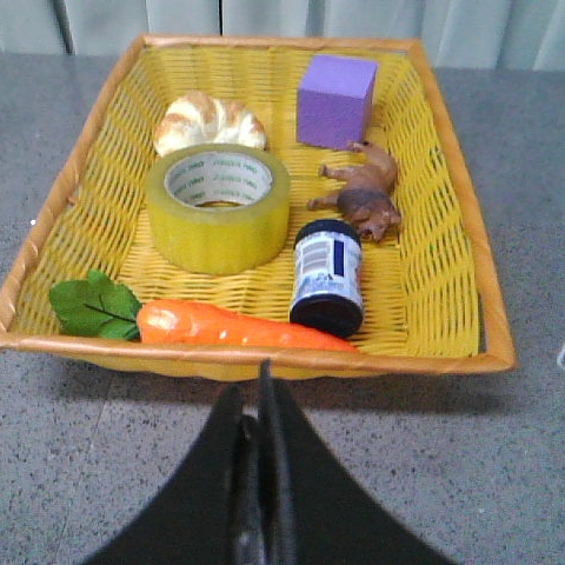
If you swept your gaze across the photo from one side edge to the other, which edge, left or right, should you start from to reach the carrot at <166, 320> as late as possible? right
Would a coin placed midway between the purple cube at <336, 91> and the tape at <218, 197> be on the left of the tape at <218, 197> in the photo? no
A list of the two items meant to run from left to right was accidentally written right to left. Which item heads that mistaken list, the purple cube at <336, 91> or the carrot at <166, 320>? the purple cube
